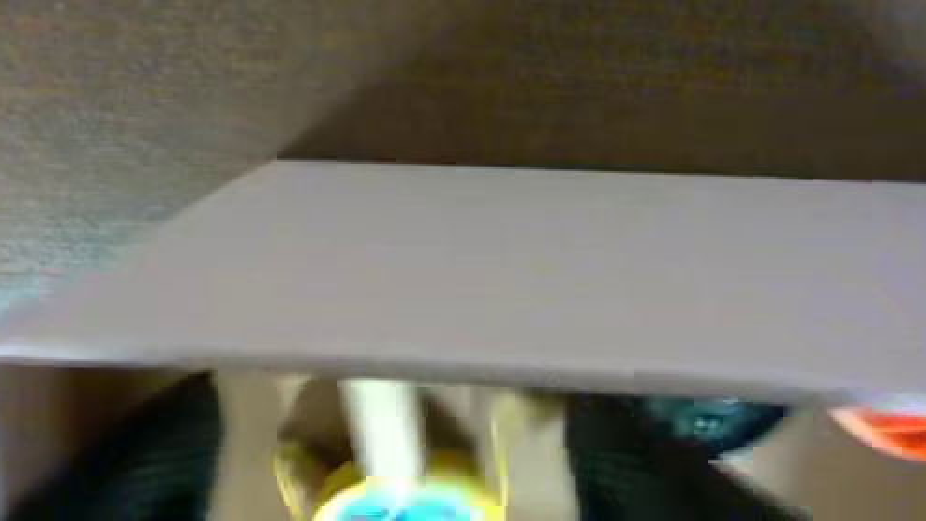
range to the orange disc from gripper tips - 0.124 m
